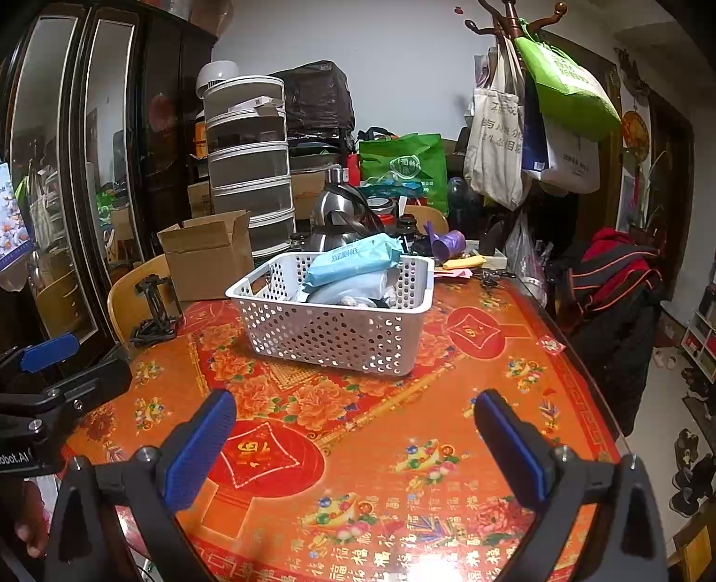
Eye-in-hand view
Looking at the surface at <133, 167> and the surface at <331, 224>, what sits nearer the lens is the surface at <331, 224>.
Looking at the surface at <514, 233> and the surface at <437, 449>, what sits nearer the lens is the surface at <437, 449>.
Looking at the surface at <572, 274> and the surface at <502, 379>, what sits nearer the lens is the surface at <502, 379>.
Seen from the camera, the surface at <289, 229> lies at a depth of 837 mm.
